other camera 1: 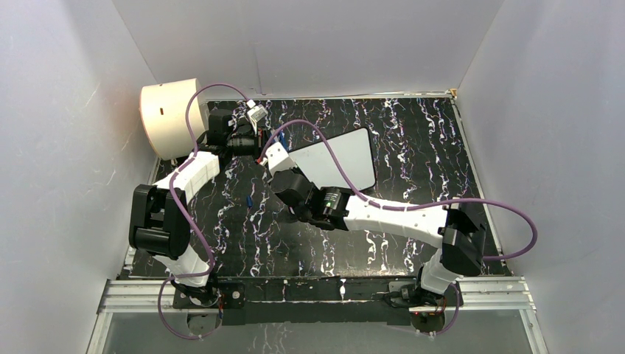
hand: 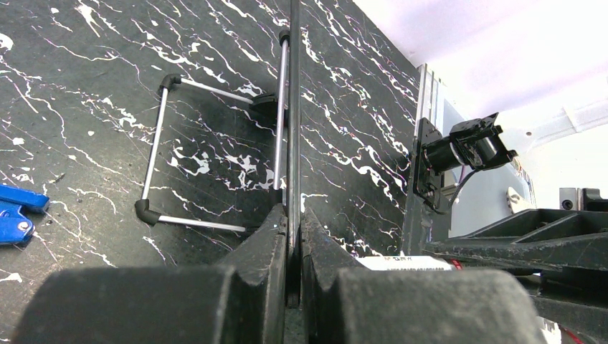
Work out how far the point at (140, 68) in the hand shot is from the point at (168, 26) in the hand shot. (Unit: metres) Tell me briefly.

I get 0.072 meters.

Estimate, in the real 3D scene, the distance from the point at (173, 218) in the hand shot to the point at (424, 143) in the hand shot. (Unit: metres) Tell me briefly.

Around 0.496 meters, point to point.

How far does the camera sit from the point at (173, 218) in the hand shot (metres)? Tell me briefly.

0.284 meters from the camera.

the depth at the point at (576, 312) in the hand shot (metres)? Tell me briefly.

The camera is 0.128 meters from the point at (576, 312) in the hand shot.

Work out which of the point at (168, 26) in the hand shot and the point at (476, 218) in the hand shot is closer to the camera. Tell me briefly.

The point at (168, 26) in the hand shot is closest.

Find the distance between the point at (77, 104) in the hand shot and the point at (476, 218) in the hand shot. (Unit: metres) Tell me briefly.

0.719 meters or so.

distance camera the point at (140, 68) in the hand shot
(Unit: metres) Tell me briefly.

About 0.317 meters from the camera.

